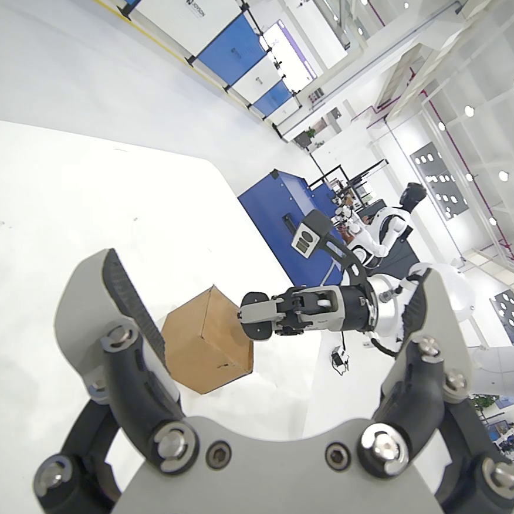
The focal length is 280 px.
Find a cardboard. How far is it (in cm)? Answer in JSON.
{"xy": [207, 347], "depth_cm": 29.0}
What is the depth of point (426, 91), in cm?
618.3
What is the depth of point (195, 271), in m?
0.472
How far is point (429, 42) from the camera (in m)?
4.129
